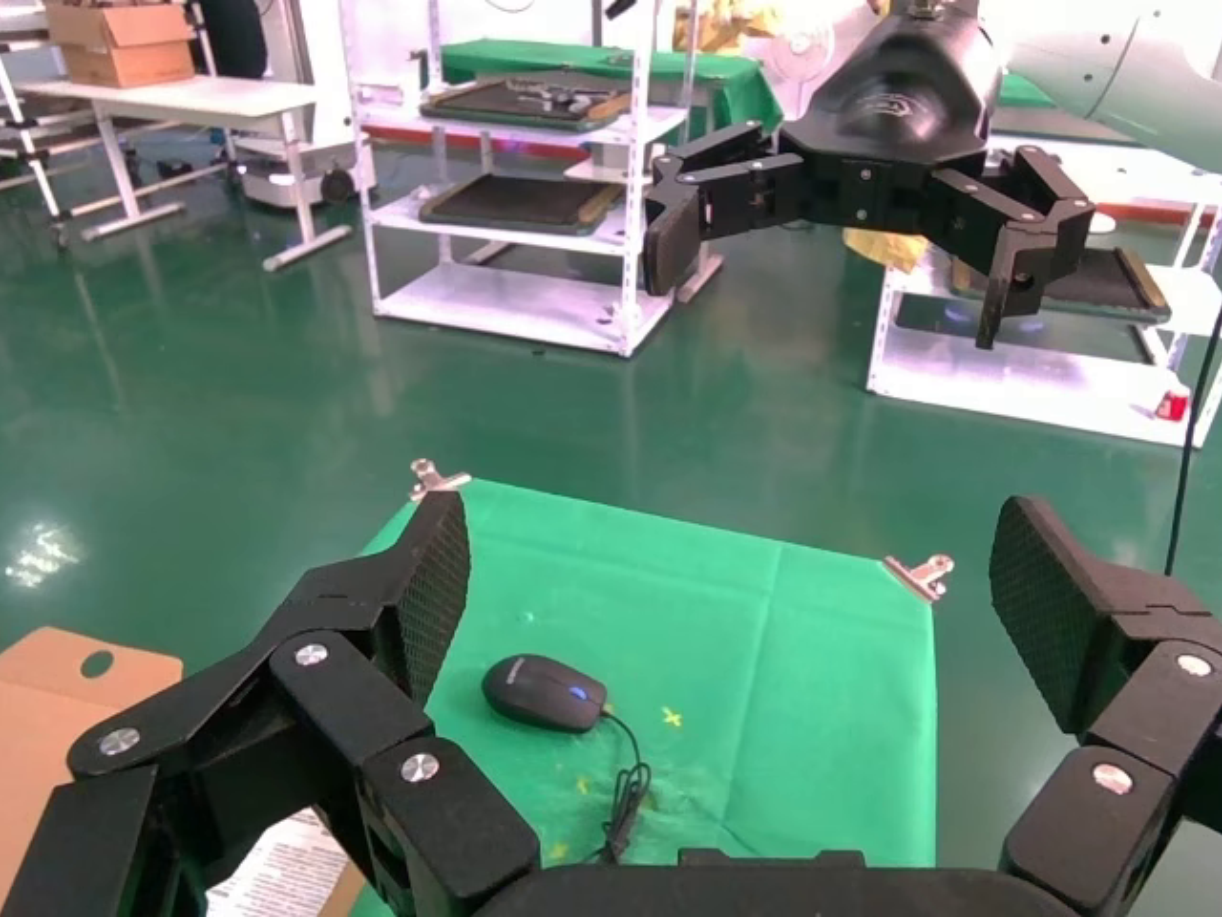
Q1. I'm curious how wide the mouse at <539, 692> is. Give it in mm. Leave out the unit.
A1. 53

